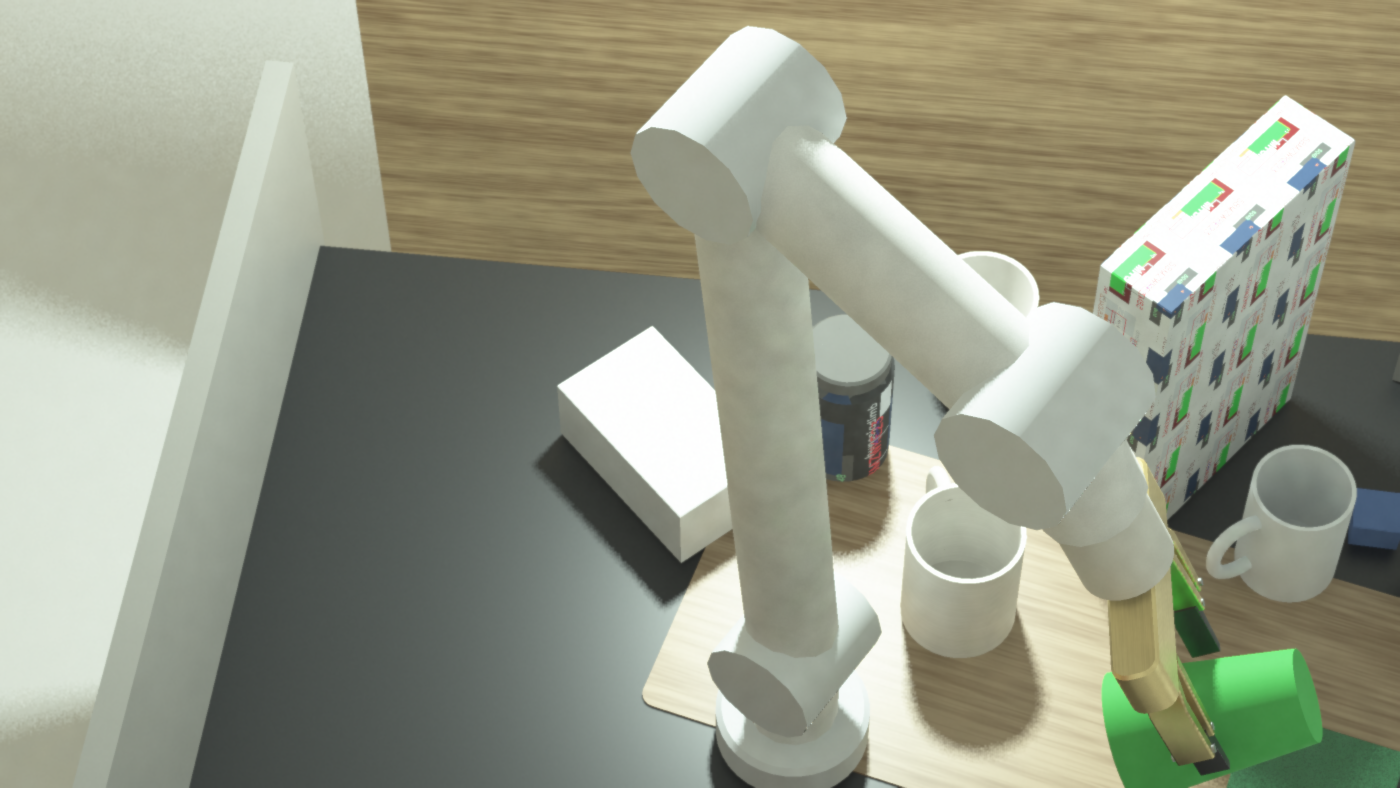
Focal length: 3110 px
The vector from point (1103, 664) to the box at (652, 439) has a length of 0.35 m.
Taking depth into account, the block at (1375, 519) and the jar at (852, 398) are 0.38 m apart.
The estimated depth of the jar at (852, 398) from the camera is 2.14 m.
